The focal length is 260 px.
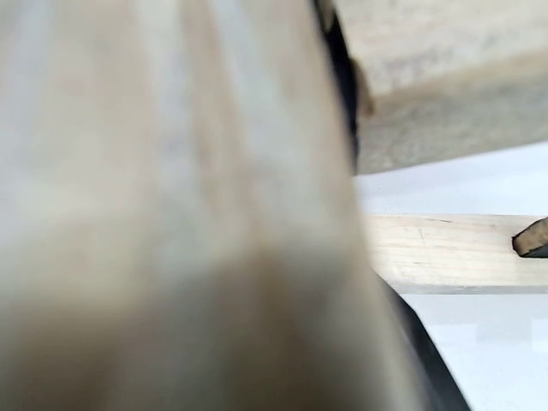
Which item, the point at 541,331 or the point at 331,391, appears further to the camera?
the point at 541,331

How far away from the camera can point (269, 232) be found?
0.07m

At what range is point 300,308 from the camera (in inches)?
2.45

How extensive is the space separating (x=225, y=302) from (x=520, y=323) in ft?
0.49

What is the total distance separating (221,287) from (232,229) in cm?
1.6

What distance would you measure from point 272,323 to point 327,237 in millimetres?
26

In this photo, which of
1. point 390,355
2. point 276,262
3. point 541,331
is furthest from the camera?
point 541,331

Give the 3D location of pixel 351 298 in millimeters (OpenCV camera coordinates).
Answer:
(19, 18, 61)

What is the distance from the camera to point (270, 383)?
6.7cm

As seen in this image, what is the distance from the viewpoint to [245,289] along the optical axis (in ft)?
0.22

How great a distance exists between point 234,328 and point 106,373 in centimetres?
3.9

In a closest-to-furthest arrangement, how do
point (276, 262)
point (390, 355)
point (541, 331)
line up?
point (390, 355), point (276, 262), point (541, 331)

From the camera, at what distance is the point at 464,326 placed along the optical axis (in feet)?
0.42

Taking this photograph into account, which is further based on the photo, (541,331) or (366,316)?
(541,331)

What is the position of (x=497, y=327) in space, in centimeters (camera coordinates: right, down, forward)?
(11.1, 5.2, 12.6)

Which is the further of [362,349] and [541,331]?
[541,331]

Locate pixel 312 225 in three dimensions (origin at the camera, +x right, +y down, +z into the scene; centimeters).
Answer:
(1.1, 0.1, 7.0)

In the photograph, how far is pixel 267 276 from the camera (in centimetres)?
6.8

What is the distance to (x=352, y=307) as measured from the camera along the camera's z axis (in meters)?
0.06

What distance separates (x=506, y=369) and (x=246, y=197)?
0.15 m

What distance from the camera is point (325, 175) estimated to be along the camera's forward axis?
76mm

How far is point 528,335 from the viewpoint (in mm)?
125

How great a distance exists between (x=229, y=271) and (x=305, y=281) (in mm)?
21
